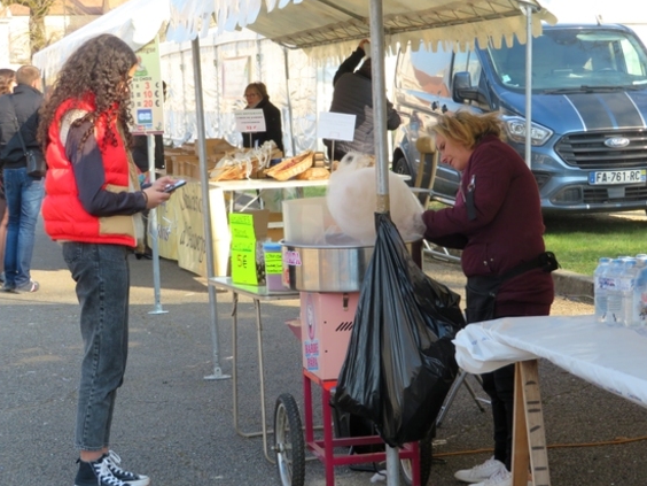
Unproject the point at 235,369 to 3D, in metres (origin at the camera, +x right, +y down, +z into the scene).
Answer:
(-0.46, 0.65, 5.47)

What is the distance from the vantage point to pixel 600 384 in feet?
10.0

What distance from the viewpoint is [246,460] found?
5.15 metres

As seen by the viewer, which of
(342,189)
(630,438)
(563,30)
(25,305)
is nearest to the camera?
(342,189)

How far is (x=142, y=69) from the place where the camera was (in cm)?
836

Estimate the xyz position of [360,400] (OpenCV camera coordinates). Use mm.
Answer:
(140, 590, 3950)

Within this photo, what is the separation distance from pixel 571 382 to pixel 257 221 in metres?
2.20

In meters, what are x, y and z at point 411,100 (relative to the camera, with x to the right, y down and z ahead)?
(1.06, -1.71, 12.65)

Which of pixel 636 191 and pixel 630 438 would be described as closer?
pixel 630 438

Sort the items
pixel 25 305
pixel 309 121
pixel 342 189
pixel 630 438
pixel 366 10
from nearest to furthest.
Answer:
pixel 342 189, pixel 630 438, pixel 366 10, pixel 25 305, pixel 309 121

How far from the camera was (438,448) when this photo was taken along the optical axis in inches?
203

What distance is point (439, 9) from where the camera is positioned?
6241 millimetres

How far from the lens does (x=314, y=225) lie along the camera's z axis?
4.48m

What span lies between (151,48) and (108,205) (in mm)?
4054

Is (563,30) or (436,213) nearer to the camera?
(436,213)

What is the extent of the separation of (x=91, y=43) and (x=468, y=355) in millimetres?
2081

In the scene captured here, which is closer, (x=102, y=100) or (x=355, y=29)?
(x=102, y=100)

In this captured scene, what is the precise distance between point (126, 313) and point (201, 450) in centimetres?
111

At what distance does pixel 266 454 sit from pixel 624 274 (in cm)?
213

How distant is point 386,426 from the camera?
3.95 meters

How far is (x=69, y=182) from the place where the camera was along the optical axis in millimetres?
4299

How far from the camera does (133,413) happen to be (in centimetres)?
603

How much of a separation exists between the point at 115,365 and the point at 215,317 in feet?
6.91
